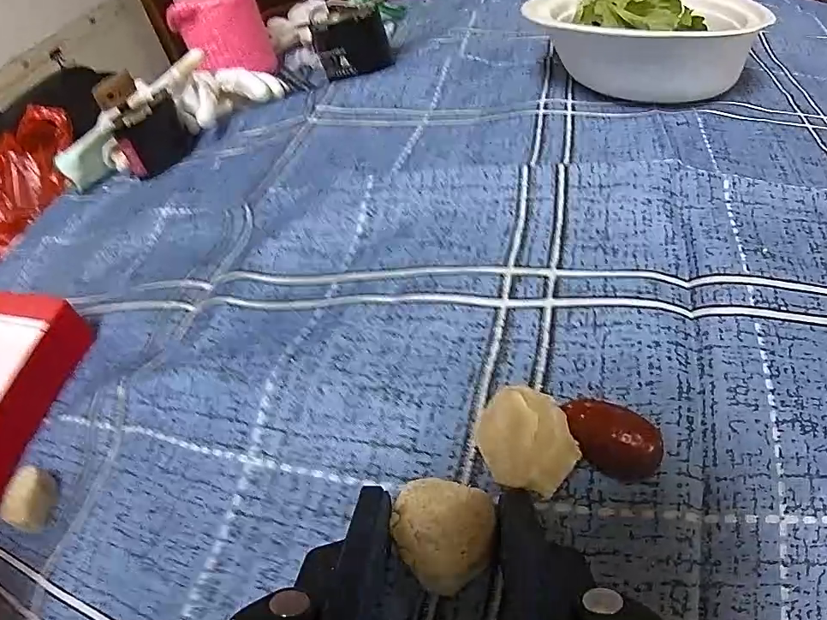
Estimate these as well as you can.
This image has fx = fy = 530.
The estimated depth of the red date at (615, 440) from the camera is 123 mm.
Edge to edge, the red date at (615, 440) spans 17 mm.
